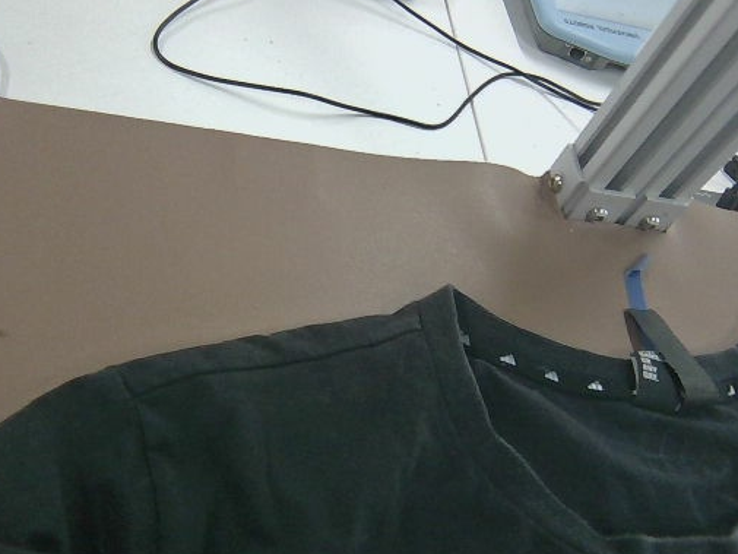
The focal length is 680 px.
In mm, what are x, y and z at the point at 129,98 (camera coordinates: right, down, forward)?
(-163, -121, 465)

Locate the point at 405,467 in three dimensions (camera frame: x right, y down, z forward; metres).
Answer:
(0.013, 0.070, 0.247)

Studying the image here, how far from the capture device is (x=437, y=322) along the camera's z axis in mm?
281

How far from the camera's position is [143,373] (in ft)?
0.765

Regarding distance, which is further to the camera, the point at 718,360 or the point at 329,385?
the point at 718,360

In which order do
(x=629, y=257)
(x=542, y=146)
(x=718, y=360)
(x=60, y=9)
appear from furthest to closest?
(x=542, y=146) > (x=60, y=9) > (x=629, y=257) > (x=718, y=360)

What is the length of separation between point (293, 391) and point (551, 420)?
10.9 centimetres

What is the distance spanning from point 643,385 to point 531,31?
0.460 m

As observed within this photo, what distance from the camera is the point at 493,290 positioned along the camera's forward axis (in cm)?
31.8

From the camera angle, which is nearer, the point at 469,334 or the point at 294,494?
the point at 294,494

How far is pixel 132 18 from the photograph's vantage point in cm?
51.2

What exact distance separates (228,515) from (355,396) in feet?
0.212

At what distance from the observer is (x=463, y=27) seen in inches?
24.94

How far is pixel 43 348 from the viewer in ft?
0.787

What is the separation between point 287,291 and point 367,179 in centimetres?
8.1

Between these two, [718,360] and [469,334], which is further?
[718,360]

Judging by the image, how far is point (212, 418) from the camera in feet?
0.768

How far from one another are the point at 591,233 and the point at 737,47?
10.8cm

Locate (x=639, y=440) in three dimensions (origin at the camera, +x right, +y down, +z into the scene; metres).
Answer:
(0.115, 0.070, 0.289)

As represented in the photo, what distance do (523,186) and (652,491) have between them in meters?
0.164

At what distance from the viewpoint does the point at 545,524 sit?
0.822 feet

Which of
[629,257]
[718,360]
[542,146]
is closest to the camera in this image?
[718,360]

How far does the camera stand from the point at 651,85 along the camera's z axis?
0.973ft
